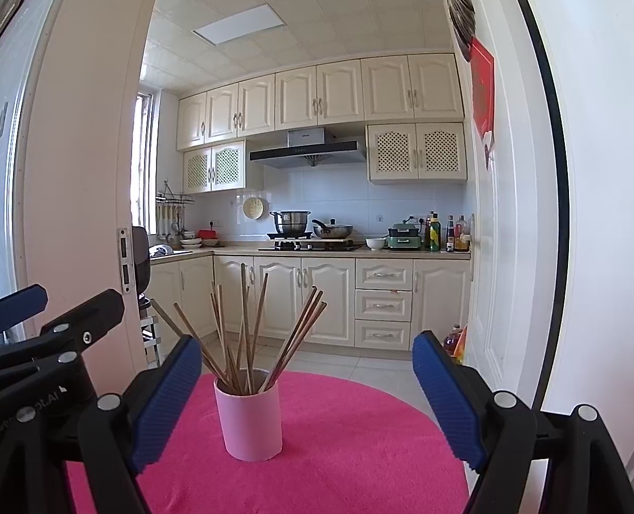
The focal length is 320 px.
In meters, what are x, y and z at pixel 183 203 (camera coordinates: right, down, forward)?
(-1.297, -0.522, 2.917)

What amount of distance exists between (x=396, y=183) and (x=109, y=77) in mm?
2252

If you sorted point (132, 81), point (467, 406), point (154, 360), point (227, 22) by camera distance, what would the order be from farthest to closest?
point (227, 22)
point (154, 360)
point (132, 81)
point (467, 406)

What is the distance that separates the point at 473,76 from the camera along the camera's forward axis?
0.77 metres

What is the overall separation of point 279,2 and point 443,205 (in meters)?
1.86

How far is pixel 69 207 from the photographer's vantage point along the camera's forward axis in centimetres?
45.0

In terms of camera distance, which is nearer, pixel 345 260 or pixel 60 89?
pixel 60 89

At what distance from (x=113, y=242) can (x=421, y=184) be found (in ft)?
7.46

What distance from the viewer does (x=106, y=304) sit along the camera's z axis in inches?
4.97

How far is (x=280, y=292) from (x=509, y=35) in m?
2.24

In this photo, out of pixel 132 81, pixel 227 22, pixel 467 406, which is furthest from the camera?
pixel 227 22

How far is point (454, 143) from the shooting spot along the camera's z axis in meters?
2.10

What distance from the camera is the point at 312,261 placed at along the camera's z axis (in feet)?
7.58

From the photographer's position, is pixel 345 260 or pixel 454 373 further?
pixel 345 260

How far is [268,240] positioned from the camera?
2873 millimetres

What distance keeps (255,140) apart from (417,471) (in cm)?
272.6

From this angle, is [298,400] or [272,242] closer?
[298,400]

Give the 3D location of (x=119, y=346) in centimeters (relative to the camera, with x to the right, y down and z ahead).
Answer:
(-41.4, 19.2, 56.9)

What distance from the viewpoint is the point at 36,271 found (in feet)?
1.27

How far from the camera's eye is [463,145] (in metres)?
2.08

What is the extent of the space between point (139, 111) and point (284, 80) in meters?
1.40

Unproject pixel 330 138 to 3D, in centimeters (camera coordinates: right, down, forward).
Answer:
(10.7, -93.6, 243.6)

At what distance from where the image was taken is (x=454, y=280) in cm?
198.0
